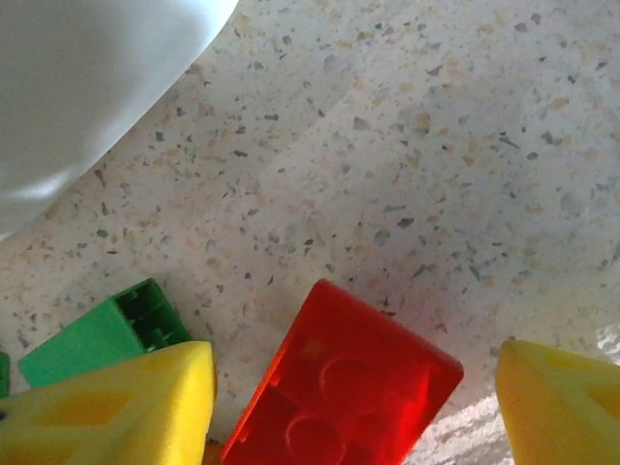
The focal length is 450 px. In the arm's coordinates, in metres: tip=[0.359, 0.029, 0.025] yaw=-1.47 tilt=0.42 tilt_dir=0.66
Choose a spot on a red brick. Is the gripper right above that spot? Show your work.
Red brick: pixel (342, 400)
Where the gripper would land: (355, 364)
Gap right in the image ≈ 0.000 m
Gap up in the image ≈ -0.004 m
Image right, in the arm's axes = (cos(yaw), sin(yaw)) = (cos(-1.47), sin(-1.47)) = (0.101, -0.995)
Image up, in the arm's axes = (-sin(yaw), cos(yaw)) = (0.995, 0.101)
Move = gap right * image right + gap up * image up = 0.000 * (0.101, -0.995) + (-0.004) * (0.995, 0.101) = (-0.004, 0.000) m
Target = tip + move = (0.359, 0.029) + (-0.004, 0.000) = (0.355, 0.029) m
Distance to move = sqrt((-0.004)^2 + 0.000^2) = 0.004 m
Lined up (within 0.02 m)? 0.004 < 0.02, so yes
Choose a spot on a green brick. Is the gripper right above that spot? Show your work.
Green brick: pixel (107, 337)
Where the gripper would land: (355, 364)
Gap right in the image ≈ -0.060 m
Gap up in the image ≈ 0.000 m
Image right, in the arm's axes = (cos(yaw), sin(yaw)) = (cos(-1.47), sin(-1.47)) = (0.101, -0.995)
Image up, in the arm's axes = (-sin(yaw), cos(yaw)) = (0.995, 0.101)
Move = gap right * image right + gap up * image up = -0.060 * (0.101, -0.995) + 0.000 * (0.995, 0.101) = (-0.006, 0.060) m
Target = tip + move = (0.359, 0.029) + (-0.006, 0.060) = (0.353, 0.089) m
Distance to move = sqrt((-0.006)^2 + 0.060^2) = 0.060 m
Lined up (within 0.02 m)? 0.060 >= 0.02, so no
